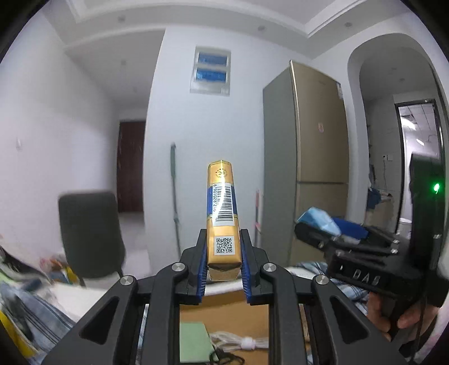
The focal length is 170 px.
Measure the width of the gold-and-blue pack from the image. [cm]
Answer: 2.0 centimeters
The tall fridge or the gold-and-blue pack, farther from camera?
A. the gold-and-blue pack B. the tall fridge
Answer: B. the tall fridge
